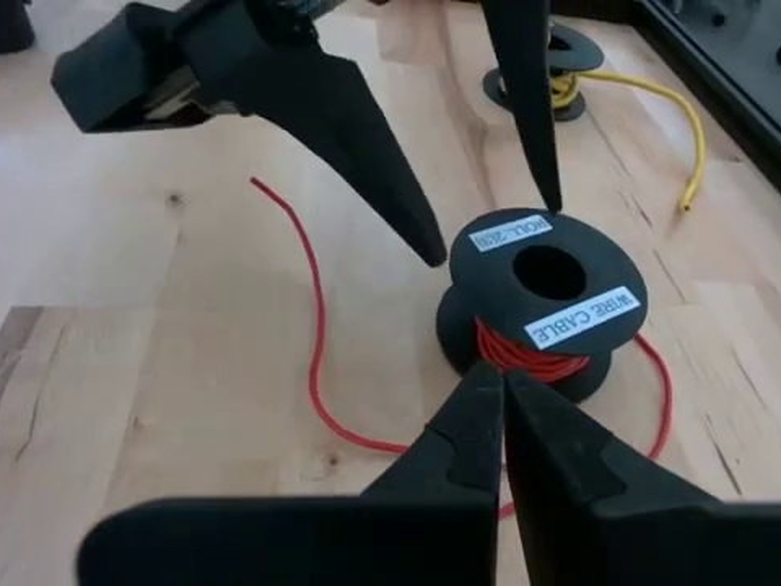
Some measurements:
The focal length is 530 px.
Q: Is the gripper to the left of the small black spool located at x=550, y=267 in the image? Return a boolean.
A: true
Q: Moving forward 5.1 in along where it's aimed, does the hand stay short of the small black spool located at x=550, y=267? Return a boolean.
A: false
